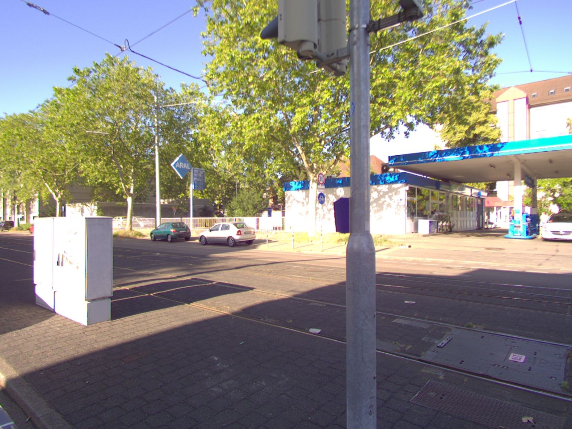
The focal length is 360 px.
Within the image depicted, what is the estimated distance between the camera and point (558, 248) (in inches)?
652

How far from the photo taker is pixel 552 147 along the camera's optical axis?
18608 millimetres

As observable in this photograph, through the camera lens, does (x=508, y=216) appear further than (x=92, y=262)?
Yes

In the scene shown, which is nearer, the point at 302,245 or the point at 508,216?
the point at 302,245

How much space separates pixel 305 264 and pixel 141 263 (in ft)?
16.9

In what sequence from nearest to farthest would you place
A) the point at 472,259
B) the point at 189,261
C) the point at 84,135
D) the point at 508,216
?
1. the point at 189,261
2. the point at 472,259
3. the point at 84,135
4. the point at 508,216

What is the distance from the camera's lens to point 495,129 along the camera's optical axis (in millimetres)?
50621

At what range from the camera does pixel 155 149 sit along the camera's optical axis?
116 feet

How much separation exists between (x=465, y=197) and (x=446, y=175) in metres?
8.02

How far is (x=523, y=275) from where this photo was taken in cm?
927

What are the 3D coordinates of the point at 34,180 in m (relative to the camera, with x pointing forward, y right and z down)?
(46.15, -33.54, -4.46)

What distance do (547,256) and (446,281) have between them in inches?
337

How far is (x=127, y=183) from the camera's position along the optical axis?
36379 mm

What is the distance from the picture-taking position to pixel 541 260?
13.3 meters

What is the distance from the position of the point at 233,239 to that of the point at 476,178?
73.8 ft

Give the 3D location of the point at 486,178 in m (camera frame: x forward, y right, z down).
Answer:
(31.56, 16.78, -2.97)

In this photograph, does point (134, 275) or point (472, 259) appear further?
point (472, 259)

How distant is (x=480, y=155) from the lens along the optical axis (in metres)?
20.5

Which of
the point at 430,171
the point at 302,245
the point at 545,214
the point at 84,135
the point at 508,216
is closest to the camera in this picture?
the point at 302,245

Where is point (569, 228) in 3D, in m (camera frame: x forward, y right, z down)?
(19.35, 14.38, 0.69)

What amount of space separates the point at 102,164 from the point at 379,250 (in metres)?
27.2

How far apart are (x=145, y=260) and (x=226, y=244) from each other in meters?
9.28

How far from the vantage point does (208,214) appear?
54.4m
